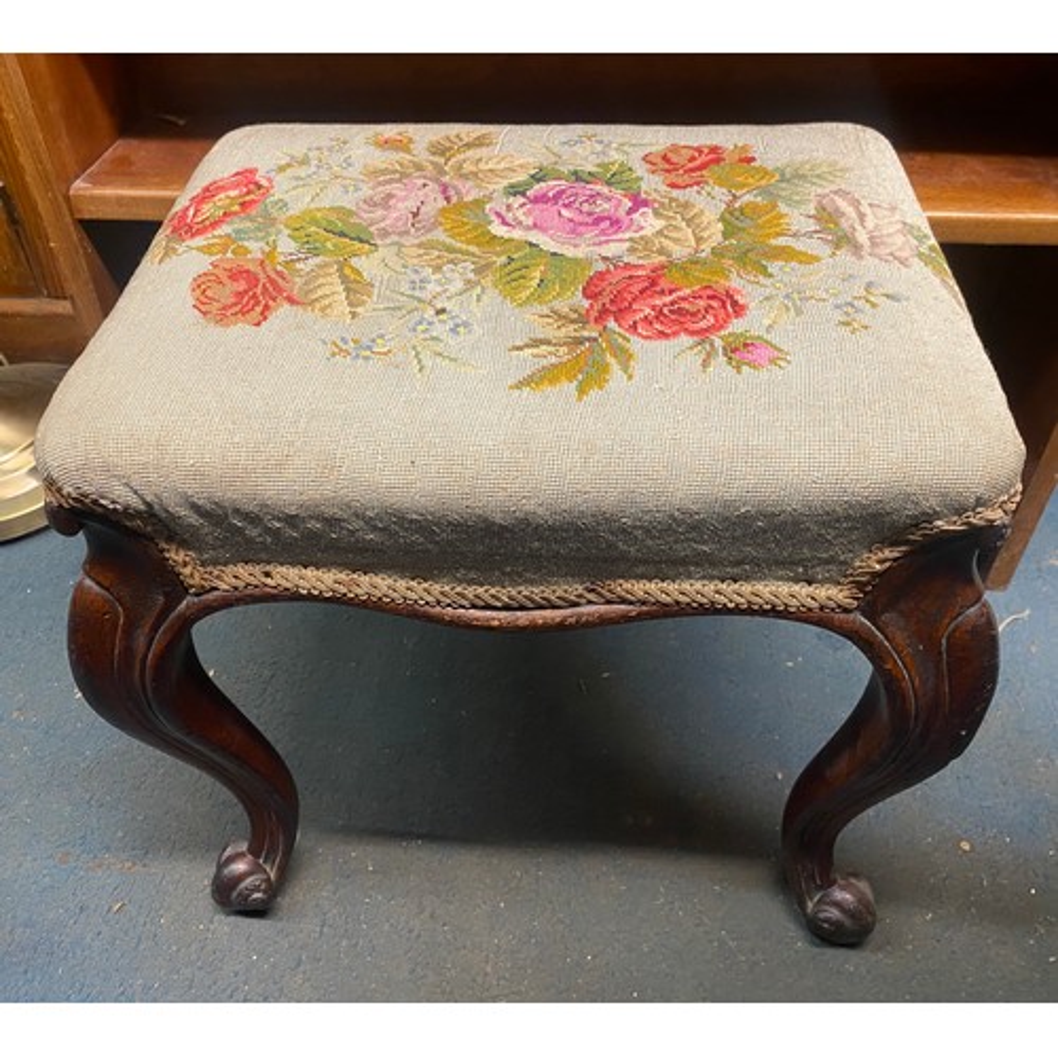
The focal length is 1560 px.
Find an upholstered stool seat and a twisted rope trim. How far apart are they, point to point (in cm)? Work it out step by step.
Upholstered stool seat: pixel (530, 388), depth ~ 80.5 cm
Twisted rope trim: pixel (553, 593), depth ~ 83.1 cm
Difference in the image plane ~ 10.8 cm
Depth difference = 83.1 - 80.5 = 2.6 cm
Straight-line distance = sqrt(difference in the image plane**2 + depth difference**2) = sqrt(10.8**2 + 2.6**2) = 11.1 cm
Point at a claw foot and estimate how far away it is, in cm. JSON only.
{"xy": [843, 910], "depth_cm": 102.5}
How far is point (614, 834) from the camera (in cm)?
111.9
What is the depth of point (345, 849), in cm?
111.3
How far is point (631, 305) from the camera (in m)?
0.850
